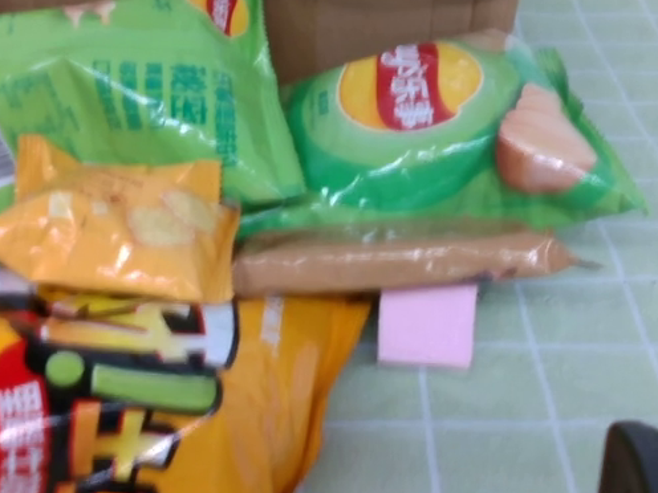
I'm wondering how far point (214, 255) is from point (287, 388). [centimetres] 5.9 cm
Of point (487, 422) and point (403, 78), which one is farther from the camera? point (403, 78)
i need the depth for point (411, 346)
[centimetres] 30.6 cm
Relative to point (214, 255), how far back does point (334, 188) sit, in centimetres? 5.4 cm
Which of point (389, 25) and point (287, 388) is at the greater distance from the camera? point (389, 25)
